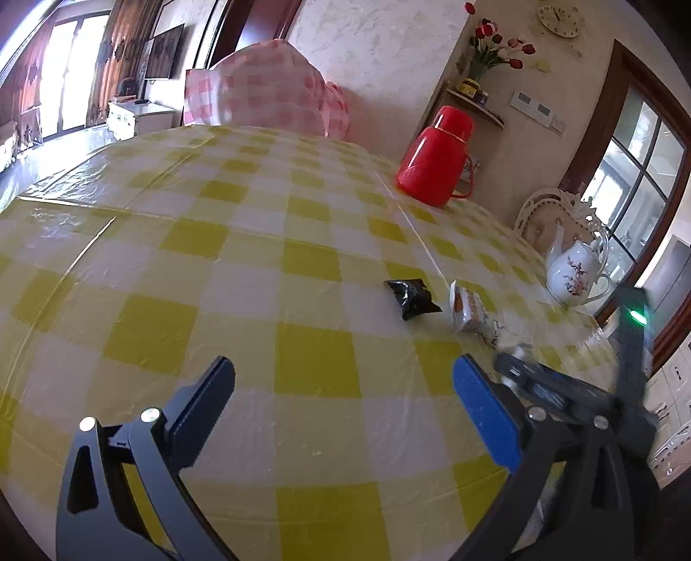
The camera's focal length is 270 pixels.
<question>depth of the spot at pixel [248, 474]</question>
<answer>10.1 cm</answer>
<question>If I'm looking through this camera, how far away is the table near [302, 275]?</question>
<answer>23.2 cm</answer>
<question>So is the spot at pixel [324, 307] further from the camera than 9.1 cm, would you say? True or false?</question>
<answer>True</answer>
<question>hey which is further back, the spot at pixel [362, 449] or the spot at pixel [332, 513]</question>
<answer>The spot at pixel [362, 449]</answer>
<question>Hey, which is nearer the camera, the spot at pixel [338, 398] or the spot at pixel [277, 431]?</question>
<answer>The spot at pixel [277, 431]</answer>
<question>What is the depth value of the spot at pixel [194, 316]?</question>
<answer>15.9 cm</answer>
